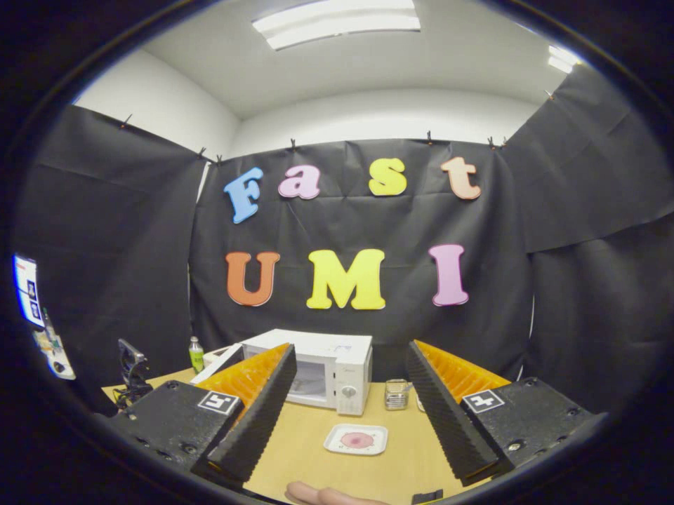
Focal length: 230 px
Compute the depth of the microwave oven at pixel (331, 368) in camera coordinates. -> ~56.4 cm.
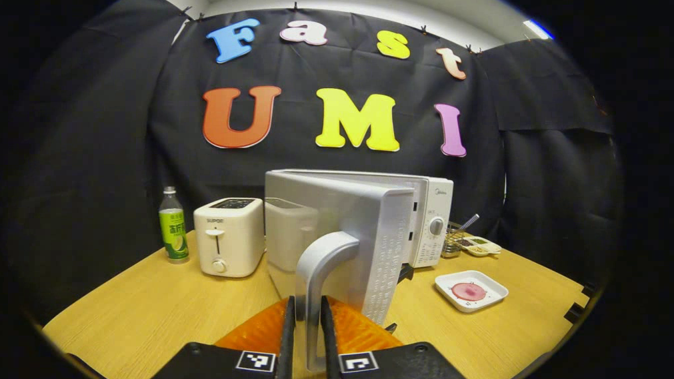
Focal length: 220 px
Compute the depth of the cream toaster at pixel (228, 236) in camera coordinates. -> ~34.5 cm.
